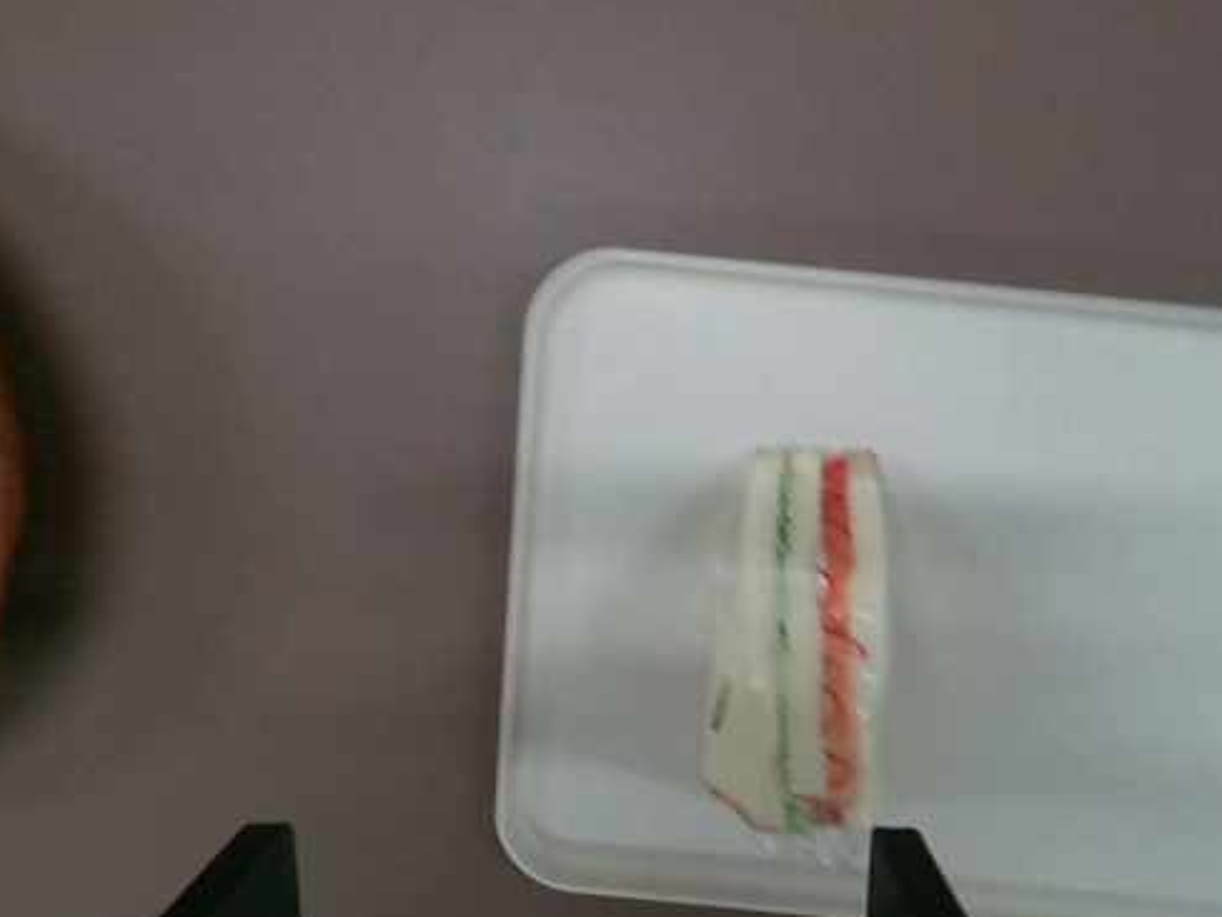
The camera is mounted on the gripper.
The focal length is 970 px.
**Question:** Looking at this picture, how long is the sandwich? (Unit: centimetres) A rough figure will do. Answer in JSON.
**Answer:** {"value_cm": 14}

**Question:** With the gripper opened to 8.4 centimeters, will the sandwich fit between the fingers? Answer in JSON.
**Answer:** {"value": true}

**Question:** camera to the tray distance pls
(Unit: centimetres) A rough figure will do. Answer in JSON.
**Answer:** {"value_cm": 39}

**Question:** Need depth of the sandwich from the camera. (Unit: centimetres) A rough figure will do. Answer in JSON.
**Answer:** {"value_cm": 32}

